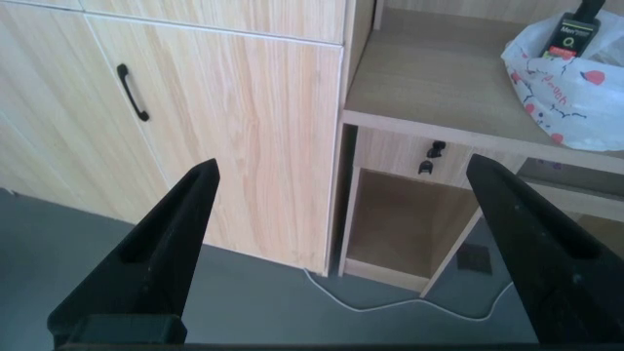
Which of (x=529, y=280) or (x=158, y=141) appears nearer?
(x=529, y=280)

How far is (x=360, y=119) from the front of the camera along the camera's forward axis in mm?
547

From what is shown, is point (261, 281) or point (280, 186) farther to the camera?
point (261, 281)

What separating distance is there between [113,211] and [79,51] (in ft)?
2.02

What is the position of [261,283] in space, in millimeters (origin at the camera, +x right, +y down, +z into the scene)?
(-167, 332, 1046)

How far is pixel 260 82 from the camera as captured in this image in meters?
0.54

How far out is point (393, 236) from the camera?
103.7 cm

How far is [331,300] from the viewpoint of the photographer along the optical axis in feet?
3.35

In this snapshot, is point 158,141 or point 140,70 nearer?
point 140,70

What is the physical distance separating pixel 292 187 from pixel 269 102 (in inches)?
8.66

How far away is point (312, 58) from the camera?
0.49 metres

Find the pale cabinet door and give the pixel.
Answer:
[244,127]

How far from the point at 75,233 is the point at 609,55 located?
151.7 cm

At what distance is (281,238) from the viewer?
2.949 ft

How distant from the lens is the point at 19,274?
1020 millimetres

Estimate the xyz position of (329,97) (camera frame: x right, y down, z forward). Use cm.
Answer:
(2.6, -13.9, 53.1)

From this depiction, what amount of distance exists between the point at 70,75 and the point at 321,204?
1.884 ft

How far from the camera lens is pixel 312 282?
3.458 ft

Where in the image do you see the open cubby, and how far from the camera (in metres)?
[405, 219], 1.070 metres
